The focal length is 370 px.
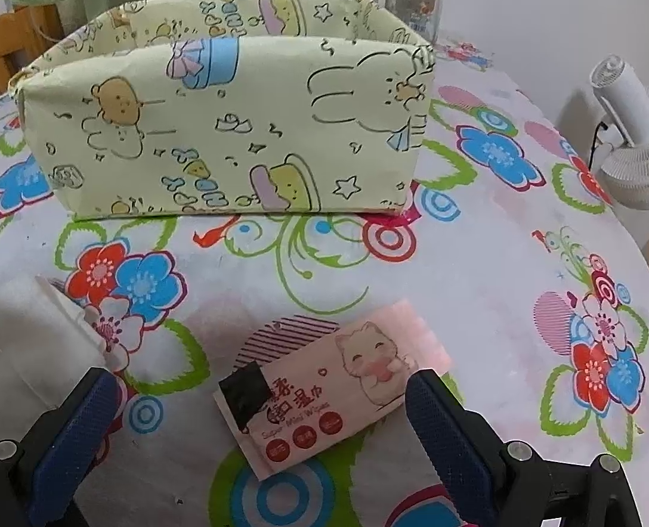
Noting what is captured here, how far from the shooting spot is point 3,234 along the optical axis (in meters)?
0.173

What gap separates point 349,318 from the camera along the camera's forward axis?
0.163 m

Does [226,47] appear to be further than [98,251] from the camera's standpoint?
No

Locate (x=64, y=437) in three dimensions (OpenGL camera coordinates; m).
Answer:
(-0.060, -0.042, -0.064)

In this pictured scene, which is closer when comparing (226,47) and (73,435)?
(73,435)

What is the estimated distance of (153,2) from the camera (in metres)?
0.202

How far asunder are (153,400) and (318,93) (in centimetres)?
14.1

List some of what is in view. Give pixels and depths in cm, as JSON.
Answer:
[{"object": "pink wipes pack", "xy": [329, 387], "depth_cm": 13.2}, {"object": "fabric bin", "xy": [221, 117], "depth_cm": 14.1}]

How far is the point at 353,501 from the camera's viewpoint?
114 mm

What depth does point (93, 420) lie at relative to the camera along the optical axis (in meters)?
0.081

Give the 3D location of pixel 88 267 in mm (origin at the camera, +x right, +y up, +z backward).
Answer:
(-123, -2, -165)

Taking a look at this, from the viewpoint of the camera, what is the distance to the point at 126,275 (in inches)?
6.47

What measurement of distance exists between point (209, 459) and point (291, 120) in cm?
13.9

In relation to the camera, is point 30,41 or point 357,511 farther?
point 30,41

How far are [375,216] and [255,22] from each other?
172 mm

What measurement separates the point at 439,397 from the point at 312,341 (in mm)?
69

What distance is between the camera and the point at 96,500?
9.8 centimetres

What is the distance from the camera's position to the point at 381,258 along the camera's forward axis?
18.7 centimetres
